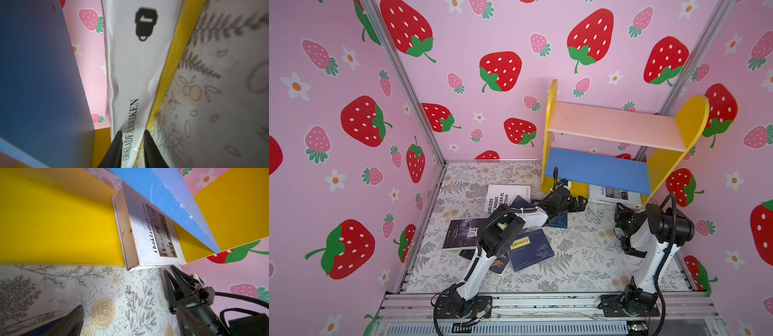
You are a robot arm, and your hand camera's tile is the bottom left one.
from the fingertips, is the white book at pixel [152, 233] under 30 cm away yes
